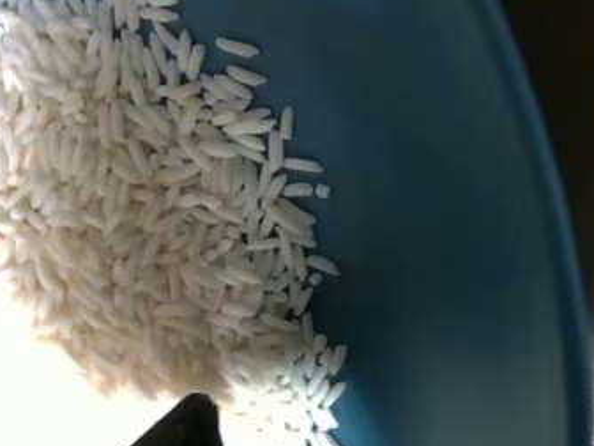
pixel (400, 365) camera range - 9 cm
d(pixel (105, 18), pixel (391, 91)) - 5 cm
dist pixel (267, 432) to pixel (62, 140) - 6 cm
